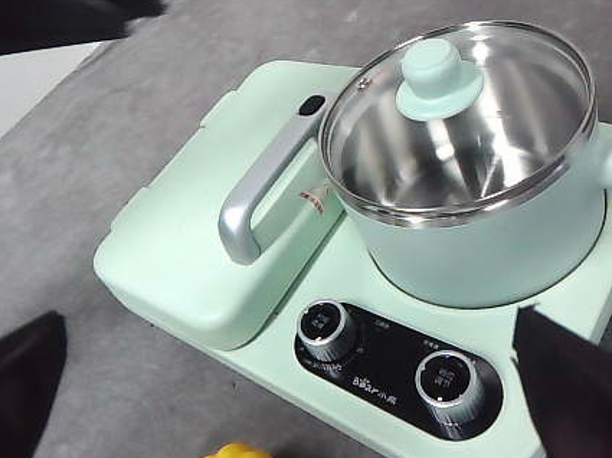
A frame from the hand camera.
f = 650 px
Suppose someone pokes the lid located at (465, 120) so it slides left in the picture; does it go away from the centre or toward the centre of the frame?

Toward the centre.

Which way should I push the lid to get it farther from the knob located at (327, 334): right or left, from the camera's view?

Right.

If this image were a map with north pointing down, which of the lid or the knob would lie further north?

The knob.

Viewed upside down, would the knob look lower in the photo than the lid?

No.

